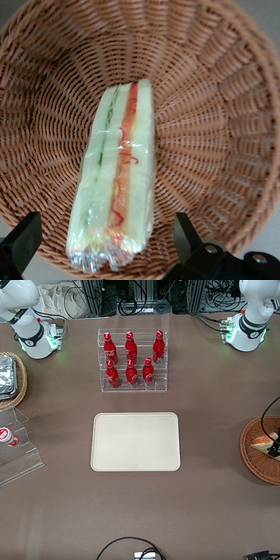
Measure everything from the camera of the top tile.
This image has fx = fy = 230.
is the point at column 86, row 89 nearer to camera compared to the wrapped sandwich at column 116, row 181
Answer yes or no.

no

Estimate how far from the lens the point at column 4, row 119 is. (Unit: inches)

8.9 in

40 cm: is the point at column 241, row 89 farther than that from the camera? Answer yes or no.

no

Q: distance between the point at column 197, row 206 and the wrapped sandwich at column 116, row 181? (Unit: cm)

12.8 cm

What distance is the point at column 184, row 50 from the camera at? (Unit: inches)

8.8 in

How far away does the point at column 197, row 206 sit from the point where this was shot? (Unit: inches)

9.7 in

